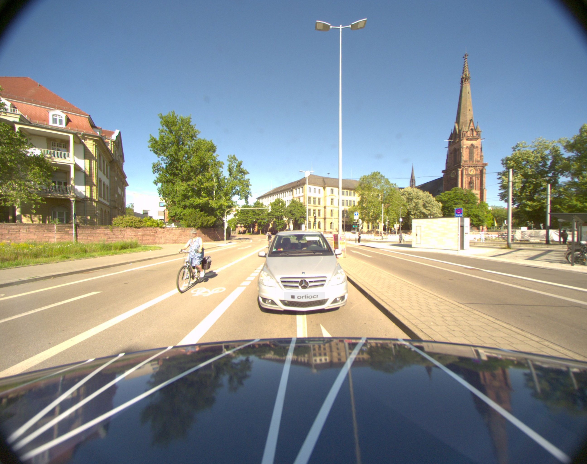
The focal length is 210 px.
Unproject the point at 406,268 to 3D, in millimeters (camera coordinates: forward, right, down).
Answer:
(9430, 5113, 1553)

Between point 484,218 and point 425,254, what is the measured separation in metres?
84.2

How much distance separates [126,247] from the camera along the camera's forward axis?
55.7 feet

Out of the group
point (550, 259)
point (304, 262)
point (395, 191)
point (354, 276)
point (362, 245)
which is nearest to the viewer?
point (304, 262)

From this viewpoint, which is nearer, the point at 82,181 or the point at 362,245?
the point at 362,245

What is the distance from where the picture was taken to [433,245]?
732 inches

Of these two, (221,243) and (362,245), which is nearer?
(362,245)

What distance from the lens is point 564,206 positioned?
115ft

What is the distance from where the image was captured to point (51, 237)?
1914 centimetres

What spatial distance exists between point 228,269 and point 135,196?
84.7 m

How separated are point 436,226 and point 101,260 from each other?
25.0 metres

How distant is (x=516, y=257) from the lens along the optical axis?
546 inches

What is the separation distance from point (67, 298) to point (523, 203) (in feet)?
205

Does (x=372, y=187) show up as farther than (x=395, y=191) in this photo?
Yes

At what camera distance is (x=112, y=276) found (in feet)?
28.6

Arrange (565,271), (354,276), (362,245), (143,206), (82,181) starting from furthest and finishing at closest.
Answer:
(143,206), (82,181), (362,245), (565,271), (354,276)

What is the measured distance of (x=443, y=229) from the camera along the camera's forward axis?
59.0 feet

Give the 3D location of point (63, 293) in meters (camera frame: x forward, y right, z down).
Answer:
(6.29, -7.06, 1.80)

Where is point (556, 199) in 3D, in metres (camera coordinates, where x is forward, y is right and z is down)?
(36.12, 45.95, -6.07)

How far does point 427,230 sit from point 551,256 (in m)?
7.38

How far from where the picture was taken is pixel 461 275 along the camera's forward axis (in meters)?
8.07

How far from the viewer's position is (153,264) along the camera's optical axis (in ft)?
39.7

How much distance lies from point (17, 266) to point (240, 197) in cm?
2824
